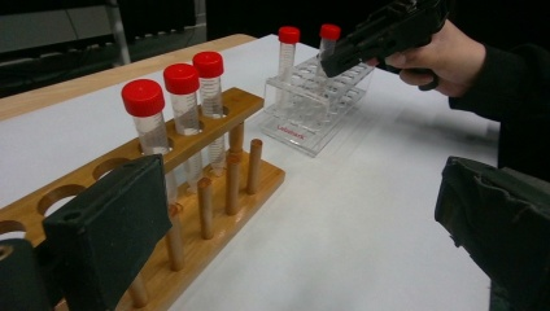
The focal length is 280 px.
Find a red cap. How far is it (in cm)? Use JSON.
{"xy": [142, 91], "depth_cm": 14.9}
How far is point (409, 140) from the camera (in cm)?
38.3
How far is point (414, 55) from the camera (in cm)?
30.5
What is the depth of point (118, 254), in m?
0.06
